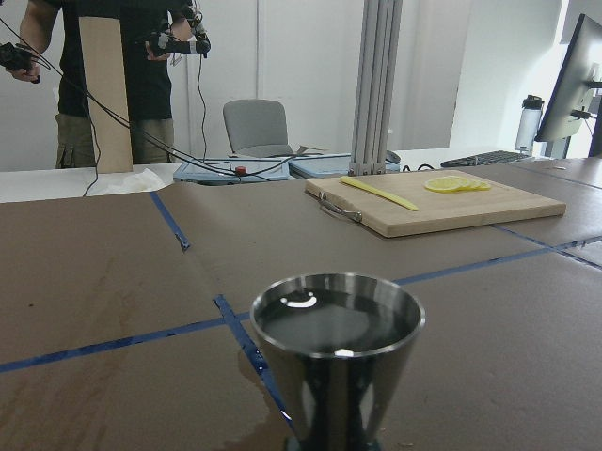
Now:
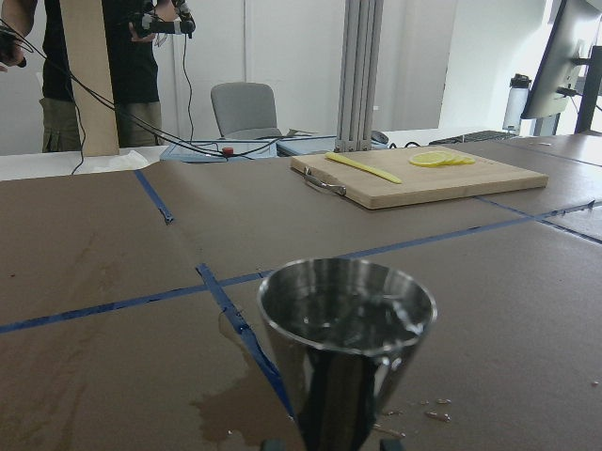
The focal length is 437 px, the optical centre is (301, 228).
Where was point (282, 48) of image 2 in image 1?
[294, 66]
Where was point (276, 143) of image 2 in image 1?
[288, 162]
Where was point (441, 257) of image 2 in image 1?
[461, 292]
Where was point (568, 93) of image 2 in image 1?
[582, 116]
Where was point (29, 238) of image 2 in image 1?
[47, 264]
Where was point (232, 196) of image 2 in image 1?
[248, 222]
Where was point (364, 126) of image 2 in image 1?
[378, 149]
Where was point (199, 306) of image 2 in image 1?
[218, 342]
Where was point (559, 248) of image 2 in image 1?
[581, 283]
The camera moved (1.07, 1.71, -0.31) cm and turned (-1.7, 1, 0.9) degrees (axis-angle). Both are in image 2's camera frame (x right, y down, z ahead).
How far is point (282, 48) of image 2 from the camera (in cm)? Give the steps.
Same point in image 1: (294, 66)
Lens distortion: small
With the camera's turn undone = (294, 66) rotated by (1.7, -1, -0.9) degrees = (284, 51)
Disparity in y = 51 − 48 = 3 px, too small to triangulate
Depth ≈ 270.2 cm
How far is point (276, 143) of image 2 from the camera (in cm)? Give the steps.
Same point in image 1: (288, 162)
Lens distortion: small
With the camera's turn undone = (288, 162) rotated by (1.7, -1, -0.9) degrees = (279, 149)
Disparity in y = 149 − 143 = 6 px, too small to triangulate
Depth ≈ 130.8 cm
